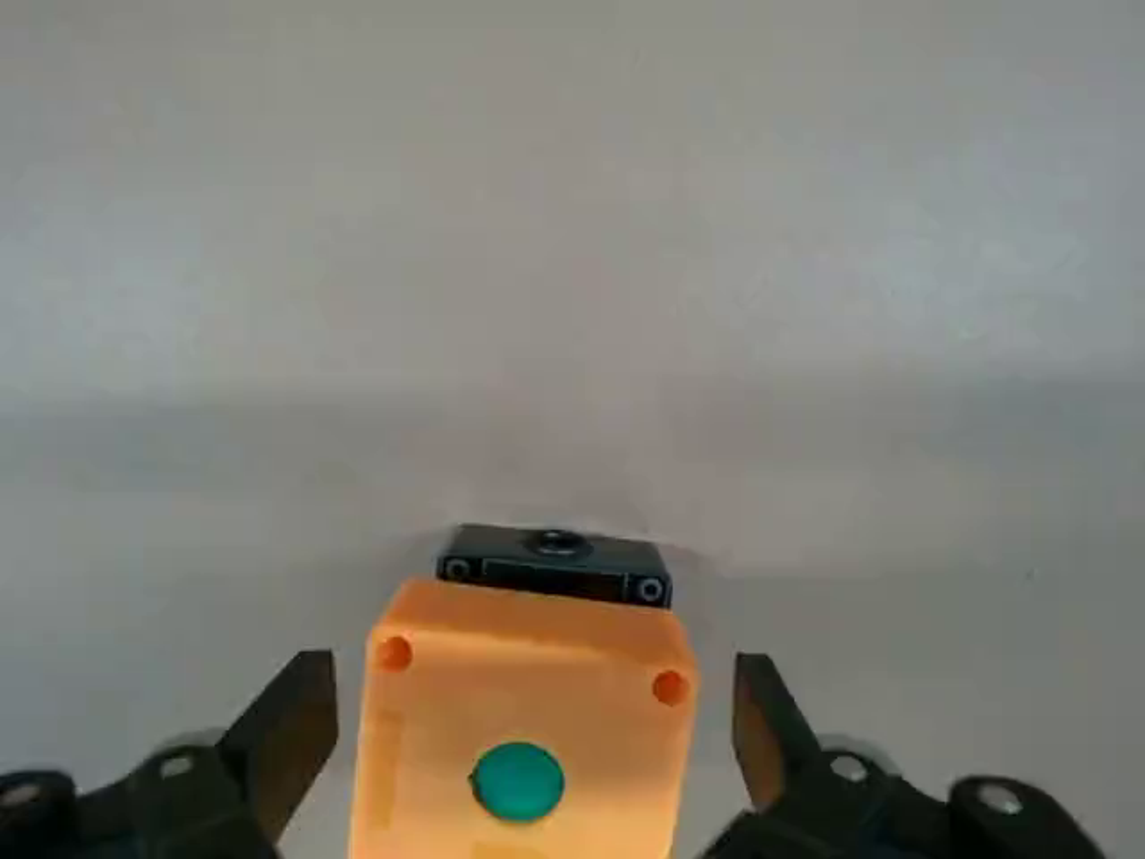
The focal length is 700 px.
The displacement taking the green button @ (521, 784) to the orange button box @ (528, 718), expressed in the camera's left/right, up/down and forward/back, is 0.2 centimeters right, 1.5 centimeters up and 0.1 centimeters back.
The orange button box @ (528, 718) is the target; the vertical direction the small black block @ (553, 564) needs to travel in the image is down.
